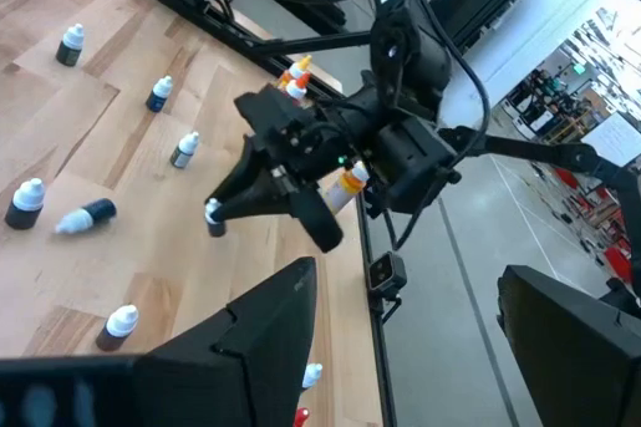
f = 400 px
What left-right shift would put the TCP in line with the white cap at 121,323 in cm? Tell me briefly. My estimate is 18.8 cm to the left.
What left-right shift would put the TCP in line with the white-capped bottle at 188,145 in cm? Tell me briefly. My estimate is 21.4 cm to the left.
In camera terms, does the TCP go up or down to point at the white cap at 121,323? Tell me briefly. Down, toward the white cap at 121,323.
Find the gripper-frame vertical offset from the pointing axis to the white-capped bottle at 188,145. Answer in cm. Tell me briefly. Shift 3.0 cm down.
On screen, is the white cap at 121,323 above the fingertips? No.
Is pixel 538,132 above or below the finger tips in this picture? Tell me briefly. In the picture, pixel 538,132 is above the finger tips.
